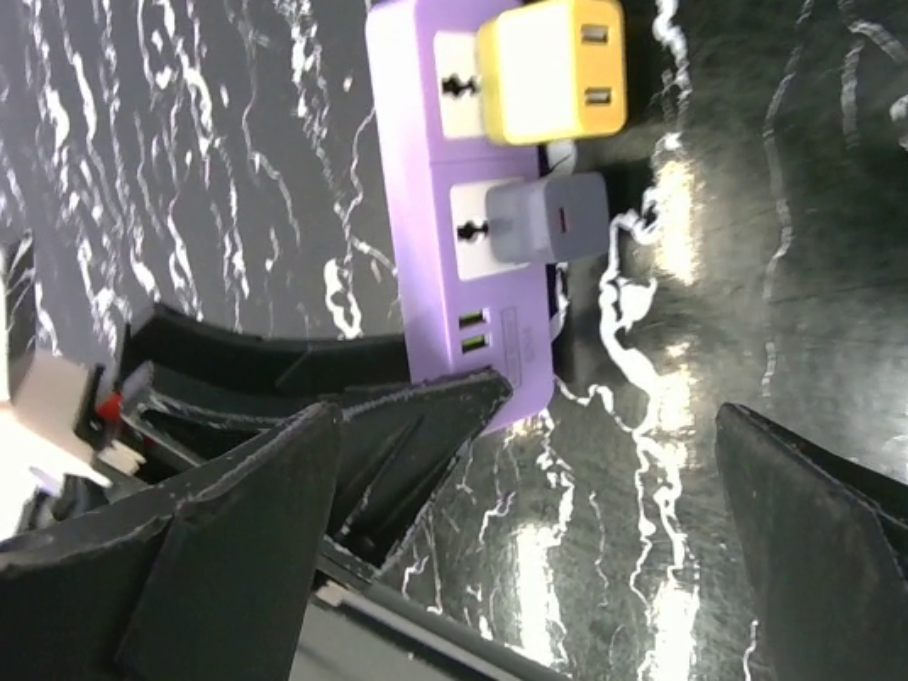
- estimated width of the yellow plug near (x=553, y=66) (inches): 2
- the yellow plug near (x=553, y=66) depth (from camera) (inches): 8
